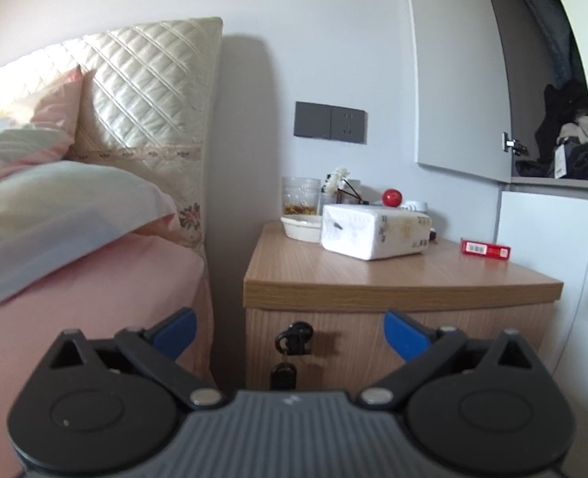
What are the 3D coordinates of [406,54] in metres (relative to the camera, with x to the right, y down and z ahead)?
(0.308, -0.505, 0.634)

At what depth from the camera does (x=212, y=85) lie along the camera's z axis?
0.536m

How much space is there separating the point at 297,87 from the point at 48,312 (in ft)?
2.172

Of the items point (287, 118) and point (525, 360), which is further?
point (287, 118)

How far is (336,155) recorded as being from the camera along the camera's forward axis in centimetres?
66.9

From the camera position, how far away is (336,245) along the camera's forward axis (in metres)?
0.356

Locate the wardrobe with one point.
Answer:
[544,234]

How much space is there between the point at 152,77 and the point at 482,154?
0.846m

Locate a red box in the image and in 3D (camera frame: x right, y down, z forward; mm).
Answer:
[485,250], at (307, 17, 393)

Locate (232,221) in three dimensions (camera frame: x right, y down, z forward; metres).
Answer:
(-0.143, -0.042, 0.669)

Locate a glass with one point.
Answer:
(301,197)

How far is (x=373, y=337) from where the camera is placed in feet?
0.838

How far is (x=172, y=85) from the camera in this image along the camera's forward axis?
0.477 m

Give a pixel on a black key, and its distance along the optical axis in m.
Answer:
[294, 336], 0.230 m

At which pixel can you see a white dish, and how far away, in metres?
(301,226), 0.418 metres

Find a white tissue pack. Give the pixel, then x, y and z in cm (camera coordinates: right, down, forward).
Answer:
[375,230], at (8.9, -0.9, 30.9)

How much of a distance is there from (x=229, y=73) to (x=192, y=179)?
29.5 cm

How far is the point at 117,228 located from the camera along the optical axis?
0.277 meters

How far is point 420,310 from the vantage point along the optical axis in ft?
0.808

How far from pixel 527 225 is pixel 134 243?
901mm

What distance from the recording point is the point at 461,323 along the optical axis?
0.259 meters

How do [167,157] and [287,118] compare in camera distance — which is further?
[287,118]

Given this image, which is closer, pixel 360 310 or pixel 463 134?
pixel 360 310
